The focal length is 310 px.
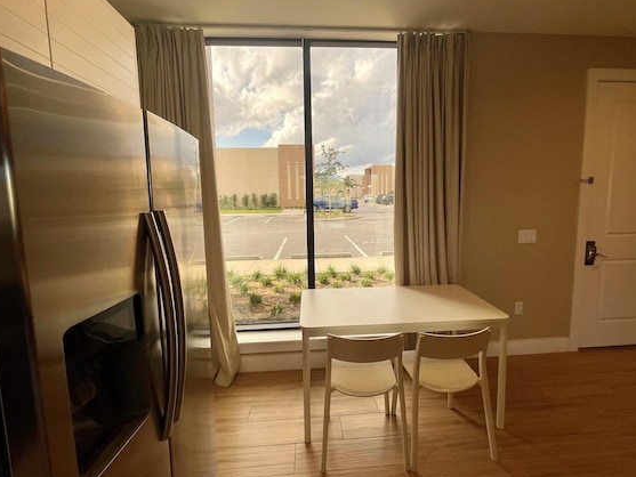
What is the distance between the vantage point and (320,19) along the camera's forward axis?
219cm

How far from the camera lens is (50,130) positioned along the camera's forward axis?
0.61 m

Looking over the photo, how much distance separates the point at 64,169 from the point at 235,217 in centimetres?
205

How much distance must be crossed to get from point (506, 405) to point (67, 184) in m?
2.70

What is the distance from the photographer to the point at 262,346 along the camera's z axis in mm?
2610

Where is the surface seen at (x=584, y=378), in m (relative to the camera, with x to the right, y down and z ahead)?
(2.13, 1.11, 2.40)

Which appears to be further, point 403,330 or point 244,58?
point 244,58

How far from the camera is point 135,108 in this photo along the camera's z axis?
2.98ft

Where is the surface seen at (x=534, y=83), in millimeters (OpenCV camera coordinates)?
(1828, -1304, 2430)

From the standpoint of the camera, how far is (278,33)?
2362 mm

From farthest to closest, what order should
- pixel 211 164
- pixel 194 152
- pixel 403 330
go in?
pixel 211 164, pixel 403 330, pixel 194 152

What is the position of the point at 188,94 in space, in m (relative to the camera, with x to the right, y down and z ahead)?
(-0.95, -1.08, 2.27)

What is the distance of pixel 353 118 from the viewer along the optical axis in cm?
257

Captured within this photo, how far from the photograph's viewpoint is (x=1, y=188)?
0.53 metres

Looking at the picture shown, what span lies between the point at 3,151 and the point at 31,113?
10cm

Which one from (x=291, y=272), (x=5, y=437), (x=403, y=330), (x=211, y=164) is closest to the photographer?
(x=5, y=437)

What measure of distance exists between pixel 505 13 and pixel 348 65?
1.19 meters

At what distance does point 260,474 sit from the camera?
173cm

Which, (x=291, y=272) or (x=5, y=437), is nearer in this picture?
(x=5, y=437)

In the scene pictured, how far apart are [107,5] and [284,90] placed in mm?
1389

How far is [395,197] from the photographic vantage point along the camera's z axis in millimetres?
2458

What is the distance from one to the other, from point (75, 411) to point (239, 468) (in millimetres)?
1356

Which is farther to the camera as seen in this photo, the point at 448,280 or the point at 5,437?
the point at 448,280
